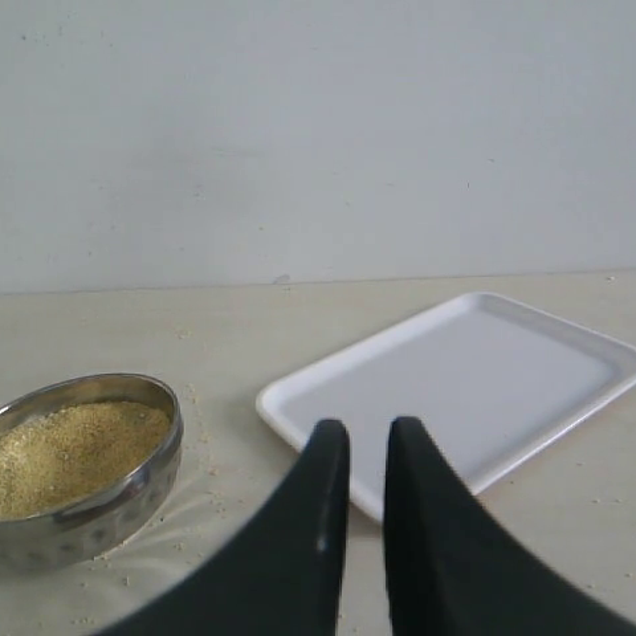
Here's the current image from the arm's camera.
If the left and right halves of the photo were swapped, would the part of the tray at (481, 372) end up in the right half?
Answer: no
Which way should a virtual pan shift the view, right or left, so that the tray at (481, 372) drifts toward the edge?
Answer: left
